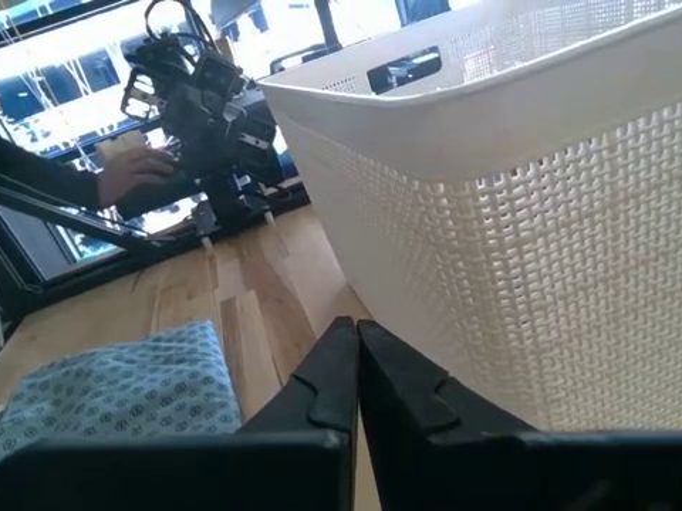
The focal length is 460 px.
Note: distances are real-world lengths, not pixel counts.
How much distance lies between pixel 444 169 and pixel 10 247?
30.24 inches

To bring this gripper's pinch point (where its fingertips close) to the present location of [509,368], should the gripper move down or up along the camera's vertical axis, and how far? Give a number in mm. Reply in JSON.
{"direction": "down", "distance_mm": 23}

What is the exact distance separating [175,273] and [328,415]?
25.77 inches

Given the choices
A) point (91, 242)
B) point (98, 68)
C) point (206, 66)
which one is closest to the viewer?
point (206, 66)

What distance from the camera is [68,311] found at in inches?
25.92

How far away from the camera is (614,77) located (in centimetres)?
12.6

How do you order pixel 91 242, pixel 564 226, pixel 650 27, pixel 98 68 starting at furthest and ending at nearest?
1. pixel 98 68
2. pixel 91 242
3. pixel 564 226
4. pixel 650 27

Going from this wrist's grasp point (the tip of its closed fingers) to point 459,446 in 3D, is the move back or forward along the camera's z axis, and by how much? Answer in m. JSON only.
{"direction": "back", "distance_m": 0.059}

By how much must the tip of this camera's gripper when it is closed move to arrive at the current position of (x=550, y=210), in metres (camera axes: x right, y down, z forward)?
(0.058, -0.032, 0.033)

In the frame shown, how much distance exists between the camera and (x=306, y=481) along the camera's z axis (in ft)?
0.119

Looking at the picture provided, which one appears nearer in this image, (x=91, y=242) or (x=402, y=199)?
(x=402, y=199)

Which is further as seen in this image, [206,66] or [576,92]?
[206,66]

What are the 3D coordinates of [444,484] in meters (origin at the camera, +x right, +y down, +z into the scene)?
(0.012, 0.027, 0.054)

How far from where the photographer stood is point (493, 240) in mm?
145

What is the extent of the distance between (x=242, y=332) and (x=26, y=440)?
20.1cm

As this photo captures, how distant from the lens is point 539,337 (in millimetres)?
166

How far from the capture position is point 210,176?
2.337ft

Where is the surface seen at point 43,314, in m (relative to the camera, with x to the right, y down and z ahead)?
(-0.457, 0.091, 0.683)

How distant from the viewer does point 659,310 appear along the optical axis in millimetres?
174

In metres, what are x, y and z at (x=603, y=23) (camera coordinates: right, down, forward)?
(0.222, -0.198, 0.403)

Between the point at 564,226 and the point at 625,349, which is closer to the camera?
the point at 564,226

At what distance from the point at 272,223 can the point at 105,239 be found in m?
0.256

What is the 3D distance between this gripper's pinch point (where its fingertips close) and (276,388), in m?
0.289

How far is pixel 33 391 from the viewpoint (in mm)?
390

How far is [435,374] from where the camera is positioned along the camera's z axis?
0.077 meters

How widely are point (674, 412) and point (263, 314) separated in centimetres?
36.4

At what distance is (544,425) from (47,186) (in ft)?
2.592
